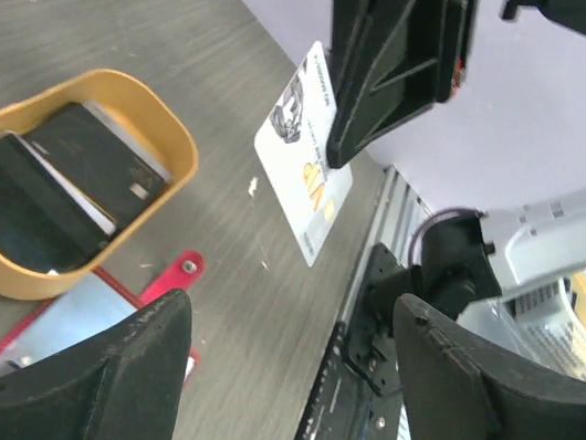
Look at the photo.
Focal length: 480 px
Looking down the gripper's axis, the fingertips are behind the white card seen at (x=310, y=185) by 0.07m.
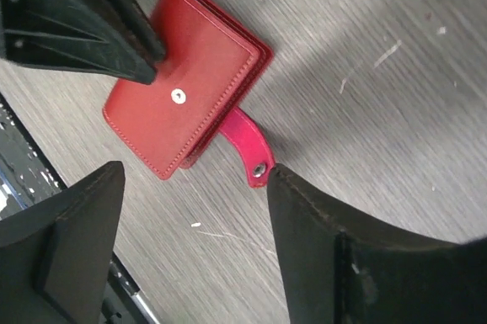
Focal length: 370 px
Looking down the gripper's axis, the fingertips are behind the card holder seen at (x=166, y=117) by 0.07m.
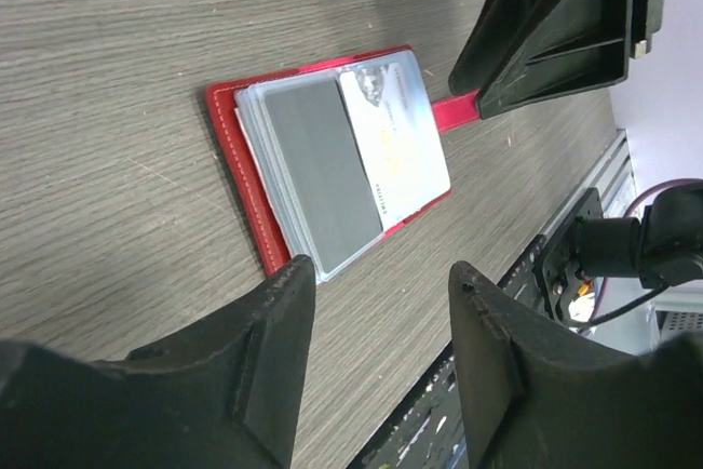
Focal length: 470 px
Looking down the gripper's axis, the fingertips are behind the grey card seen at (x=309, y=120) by 0.09m.
